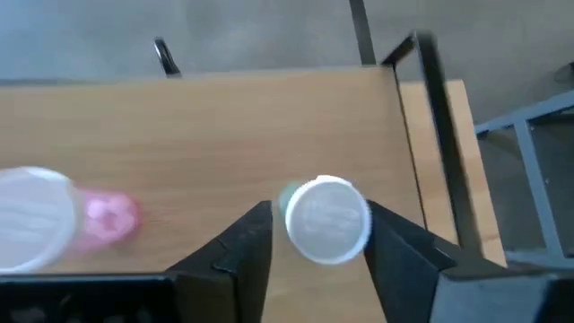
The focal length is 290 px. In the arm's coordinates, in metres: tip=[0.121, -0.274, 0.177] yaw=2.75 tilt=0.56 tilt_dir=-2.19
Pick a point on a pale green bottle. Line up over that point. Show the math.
Pale green bottle: pixel (325, 218)
Going straight down, the gripper lands at: (321, 211)
Gap right in the picture ≈ -0.003 m
Gap up in the picture ≈ -0.002 m
Picture right, in the arm's axes = (cos(yaw), sin(yaw)) = (cos(2.75), sin(2.75)) = (-0.924, 0.382)
Picture up, in the arm's axes = (-sin(yaw), cos(yaw)) = (-0.382, -0.924)
Move = gap right × picture right + gap up × picture up = -0.003 × (-0.924, 0.382) + (-0.002) × (-0.382, -0.924) = (0.004, 0.001) m
Target = tip + move = (0.121, -0.274) + (0.004, 0.001) = (0.125, -0.273) m
Distance to move = √(0.004² + 0.001²) = 0.004 m
Lined up before moving (within 0.02 m)? 0.004 < 0.02, so yes
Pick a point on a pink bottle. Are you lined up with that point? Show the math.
Pink bottle: pixel (45, 223)
Going straight down, the gripper lands at: (321, 211)
Gap right in the picture ≈ -0.079 m
Gap up in the picture ≈ -0.005 m
Picture right, in the arm's axes = (cos(yaw), sin(yaw)) = (cos(2.75), sin(2.75)) = (-0.924, 0.382)
Picture up, in the arm's axes = (-sin(yaw), cos(yaw)) = (-0.382, -0.924)
Move = gap right × picture right + gap up × picture up = -0.079 × (-0.924, 0.382) + (-0.005) × (-0.382, -0.924) = (0.075, -0.026) m
Target = tip + move = (0.121, -0.274) + (0.075, -0.026) = (0.196, -0.300) m
Distance to move = √(0.075² + (-0.026)²) = 0.079 m
Lined up (within 0.02 m)? 0.079 ≥ 0.02, so no
